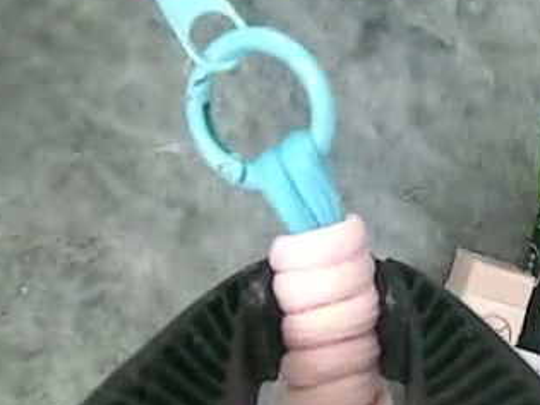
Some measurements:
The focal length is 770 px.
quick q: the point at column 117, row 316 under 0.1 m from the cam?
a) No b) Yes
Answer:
a)
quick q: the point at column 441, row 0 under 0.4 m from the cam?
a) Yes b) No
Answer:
a)
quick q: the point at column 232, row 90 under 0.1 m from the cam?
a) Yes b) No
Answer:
b)
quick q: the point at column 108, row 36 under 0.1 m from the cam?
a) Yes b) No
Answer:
b)
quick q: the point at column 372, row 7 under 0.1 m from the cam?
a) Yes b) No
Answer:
b)
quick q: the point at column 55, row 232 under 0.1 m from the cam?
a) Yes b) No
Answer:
b)
